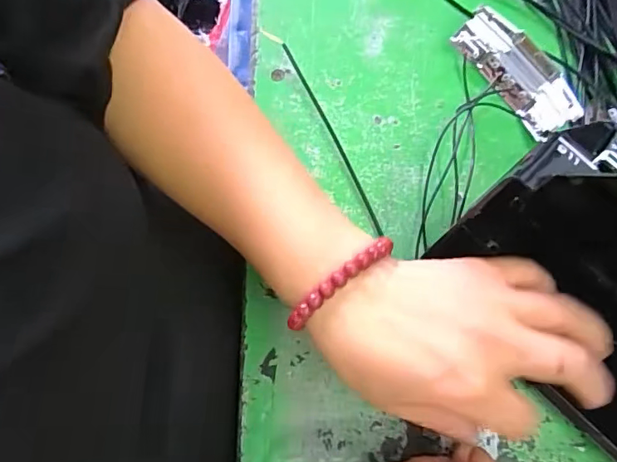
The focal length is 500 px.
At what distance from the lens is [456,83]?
0.35 m

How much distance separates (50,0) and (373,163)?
202mm

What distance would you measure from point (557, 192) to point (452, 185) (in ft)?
0.21

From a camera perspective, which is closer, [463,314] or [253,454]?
[463,314]

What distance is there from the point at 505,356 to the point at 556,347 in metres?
0.03

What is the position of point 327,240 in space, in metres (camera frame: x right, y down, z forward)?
(0.010, 0.005, 0.247)

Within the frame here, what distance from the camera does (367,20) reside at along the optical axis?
0.36m

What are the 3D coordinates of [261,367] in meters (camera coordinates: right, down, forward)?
(-0.029, 0.084, 0.317)

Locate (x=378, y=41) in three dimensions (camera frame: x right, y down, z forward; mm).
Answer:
(51, -137, 359)

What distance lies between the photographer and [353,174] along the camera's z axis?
34.0cm

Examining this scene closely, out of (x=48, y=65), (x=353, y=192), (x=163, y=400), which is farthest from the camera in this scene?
(x=353, y=192)

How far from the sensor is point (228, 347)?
0.32 meters

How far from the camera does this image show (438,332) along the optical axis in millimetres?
223

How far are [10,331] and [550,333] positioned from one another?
21.3 cm

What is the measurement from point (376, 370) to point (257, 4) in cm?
28.3

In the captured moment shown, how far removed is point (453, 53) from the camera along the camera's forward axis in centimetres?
34.9

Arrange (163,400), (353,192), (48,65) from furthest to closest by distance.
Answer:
(353,192), (163,400), (48,65)

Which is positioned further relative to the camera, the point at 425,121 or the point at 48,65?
the point at 425,121

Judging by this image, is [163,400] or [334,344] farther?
[163,400]

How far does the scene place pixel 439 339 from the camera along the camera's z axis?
0.22 metres

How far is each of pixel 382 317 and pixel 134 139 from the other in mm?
153

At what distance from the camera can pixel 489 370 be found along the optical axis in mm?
215

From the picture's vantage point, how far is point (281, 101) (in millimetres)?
355
